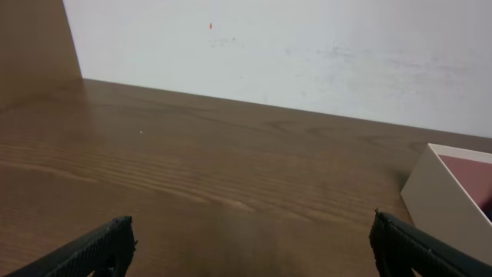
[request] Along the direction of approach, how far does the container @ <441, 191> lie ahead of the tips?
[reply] 15.5 centimeters.
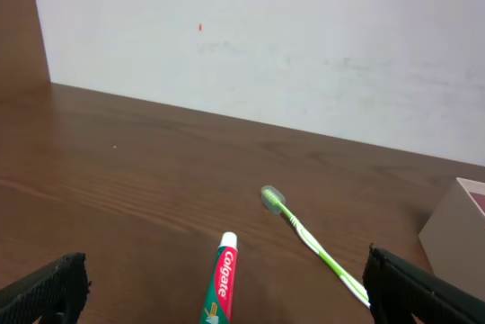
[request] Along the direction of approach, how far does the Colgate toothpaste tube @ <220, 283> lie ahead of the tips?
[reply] 11.3 centimeters.
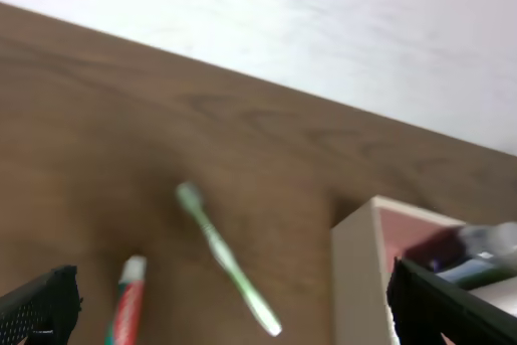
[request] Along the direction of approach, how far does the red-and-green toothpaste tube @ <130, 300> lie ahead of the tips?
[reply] 14.0 centimeters.
